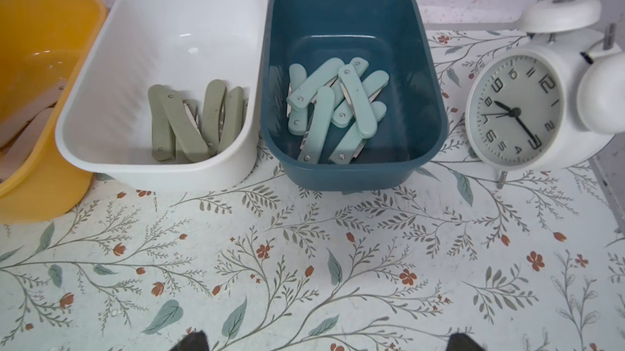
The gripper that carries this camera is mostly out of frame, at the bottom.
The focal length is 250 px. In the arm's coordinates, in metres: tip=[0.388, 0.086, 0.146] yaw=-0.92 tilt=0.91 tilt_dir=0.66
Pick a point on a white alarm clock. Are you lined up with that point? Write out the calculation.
White alarm clock: at (566, 91)
Going straight down, the gripper lands at: (328, 340)
Error right in the picture ≈ 0.171 m
Error up in the picture ≈ 0.155 m
Picture right, in the arm's axes = (cos(yaw), sin(yaw)) = (cos(-0.92), sin(-0.92)) = (0.606, -0.796)
Picture up, in the arm's axes = (-sin(yaw), cos(yaw)) = (0.796, 0.606)
Move = error right × picture right + error up × picture up = 0.171 × (0.606, -0.796) + 0.155 × (0.796, 0.606) = (0.227, -0.042) m
Target = tip + move = (0.388, 0.086) + (0.227, -0.042) = (0.615, 0.044) m
Length of the move = √(0.227² + (-0.042)²) = 0.231 m
Lined up (within 0.02 m)? 0.231 ≥ 0.02, so no
